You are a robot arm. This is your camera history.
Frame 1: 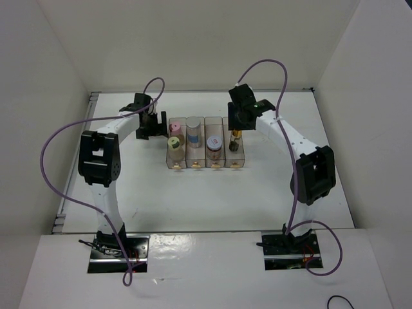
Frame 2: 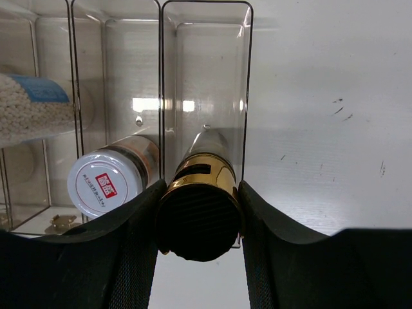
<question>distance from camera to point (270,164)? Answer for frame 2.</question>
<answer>Approximately 30.0 cm.</answer>
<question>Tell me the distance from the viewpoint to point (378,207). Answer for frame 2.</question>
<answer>Somewhere near 30.5 cm.</answer>
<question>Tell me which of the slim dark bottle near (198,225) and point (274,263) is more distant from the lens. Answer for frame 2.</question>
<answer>That would be the slim dark bottle near (198,225).</answer>
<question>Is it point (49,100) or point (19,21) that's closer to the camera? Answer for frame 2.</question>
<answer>Point (49,100) is nearer.</answer>
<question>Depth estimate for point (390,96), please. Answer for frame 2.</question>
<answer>Looks like 27.7 cm.</answer>
